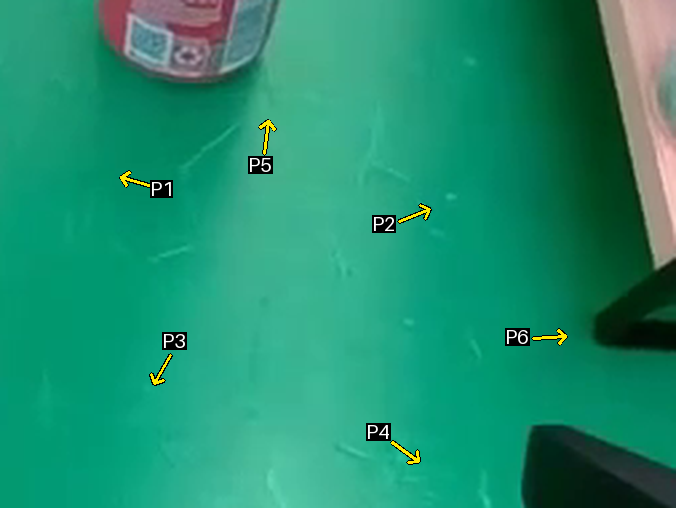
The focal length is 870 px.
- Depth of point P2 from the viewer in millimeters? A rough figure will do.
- 323 mm
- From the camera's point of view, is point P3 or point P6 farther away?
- point P6
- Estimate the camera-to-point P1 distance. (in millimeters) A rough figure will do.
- 294 mm
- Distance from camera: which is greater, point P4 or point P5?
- point P5
